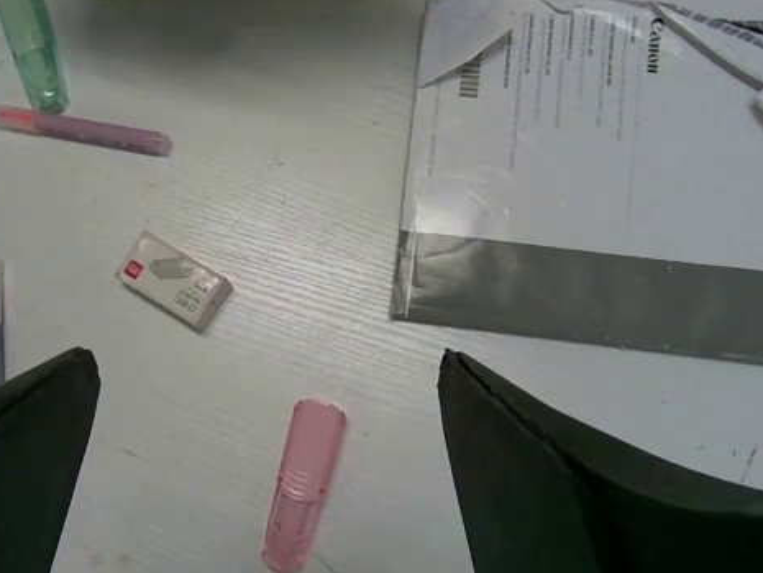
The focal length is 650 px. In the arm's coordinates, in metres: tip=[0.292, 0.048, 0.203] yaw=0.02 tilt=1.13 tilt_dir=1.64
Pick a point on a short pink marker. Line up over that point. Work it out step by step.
Short pink marker: pixel (314, 437)
Spot straight below the gripper: (313, 413)
Offset right in the image: about 0.001 m
Offset up in the image: about -0.012 m
Image right, in the arm's axes = (cos(yaw), sin(yaw)) = (cos(0.02), sin(0.02)) = (1.000, 0.020)
Image up, in the arm's axes = (-sin(yaw), cos(yaw)) = (-0.020, 1.000)
Move = offset right * image right + offset up * image up = 0.001 * (1.000, 0.020) + (-0.012) * (-0.020, 1.000) = (0.001, -0.012) m
New position = tip + move = (0.292, 0.048) + (0.001, -0.012) = (0.293, 0.036) m
Length of the move = sqrt(0.001^2 + (-0.012)^2) = 0.012 m
Lined up before the move (within 0.02 m)? 0.012 < 0.02, so yes
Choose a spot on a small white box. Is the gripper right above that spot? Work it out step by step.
Small white box: pixel (156, 270)
Spot straight below the gripper: (313, 413)
Offset right in the image: about -0.083 m
Offset up in the image: about 0.074 m
Image right, in the arm's axes = (cos(yaw), sin(yaw)) = (cos(0.02), sin(0.02)) = (1.000, 0.020)
Image up, in the arm's axes = (-sin(yaw), cos(yaw)) = (-0.020, 1.000)
Move = offset right * image right + offset up * image up = -0.083 * (1.000, 0.020) + 0.074 * (-0.020, 1.000) = (-0.084, 0.072) m
New position = tip + move = (0.292, 0.048) + (-0.084, 0.072) = (0.208, 0.120) m
Length of the move = sqrt((-0.084)^2 + 0.072^2) = 0.111 m
Lined up (within 0.02 m)? 0.111 >= 0.02, so no
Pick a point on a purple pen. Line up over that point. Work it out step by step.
Purple pen: pixel (0, 117)
Spot straight below the gripper: (313, 413)
Offset right in the image: about -0.189 m
Offset up in the image: about 0.173 m
Image right, in the arm's axes = (cos(yaw), sin(yaw)) = (cos(0.02), sin(0.02)) = (1.000, 0.020)
Image up, in the arm's axes = (-sin(yaw), cos(yaw)) = (-0.020, 1.000)
Move = offset right * image right + offset up * image up = -0.189 * (1.000, 0.020) + 0.173 * (-0.020, 1.000) = (-0.192, 0.169) m
New position = tip + move = (0.292, 0.048) + (-0.192, 0.169) = (0.100, 0.217) m
Length of the move = sqrt((-0.192)^2 + 0.169^2) = 0.256 m
Lined up before the move (within 0.02 m)? 0.256 >= 0.02, so no
